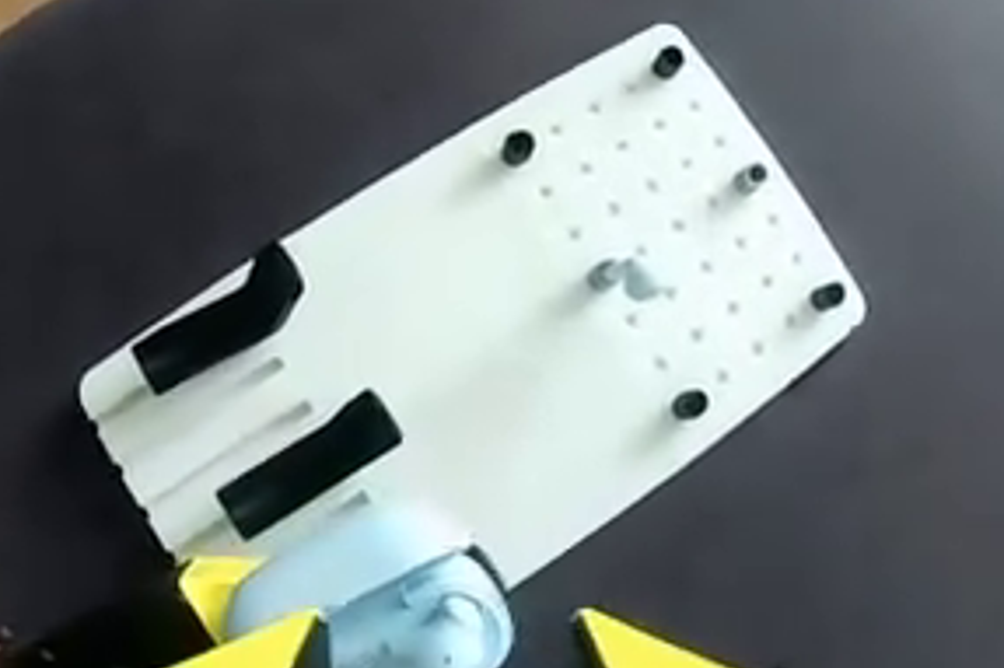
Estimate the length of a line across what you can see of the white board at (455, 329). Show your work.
Real span ≈ 16.0 cm
Endpoints: (363, 188), (589, 534)
Span in the image = √((589 - 363)² + (534 - 188)²) = 413 px
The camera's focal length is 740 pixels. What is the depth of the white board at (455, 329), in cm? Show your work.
Depth = focal length · real span / span in the image = 740 · 16.0 / 413 = 28.7 cm
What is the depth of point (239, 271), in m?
0.277
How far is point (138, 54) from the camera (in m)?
0.288
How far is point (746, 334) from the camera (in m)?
0.289
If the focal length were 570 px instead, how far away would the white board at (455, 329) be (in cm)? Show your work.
Depth = focal length · real span / span in the image = 570 · 16.0 / 413 = 22.1 cm
